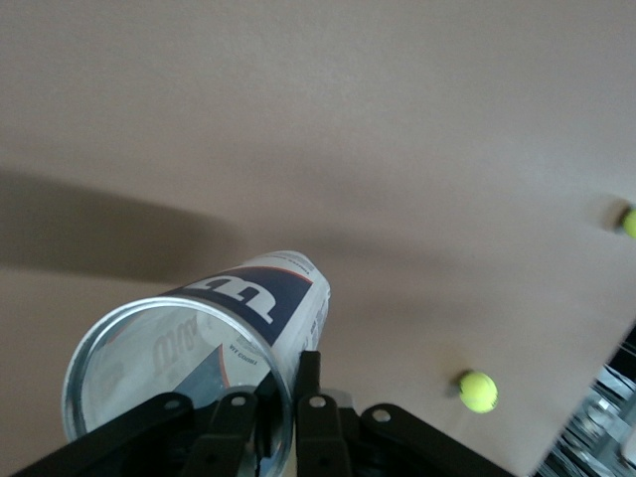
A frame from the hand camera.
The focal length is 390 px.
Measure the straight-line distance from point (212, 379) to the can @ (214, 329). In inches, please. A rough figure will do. 1 in.
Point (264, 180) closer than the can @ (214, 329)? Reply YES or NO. NO.
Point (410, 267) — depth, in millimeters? 537 mm.
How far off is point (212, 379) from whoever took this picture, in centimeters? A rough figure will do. 19 cm.
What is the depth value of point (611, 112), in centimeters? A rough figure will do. 60 cm.
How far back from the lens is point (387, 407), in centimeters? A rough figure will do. 11 cm.
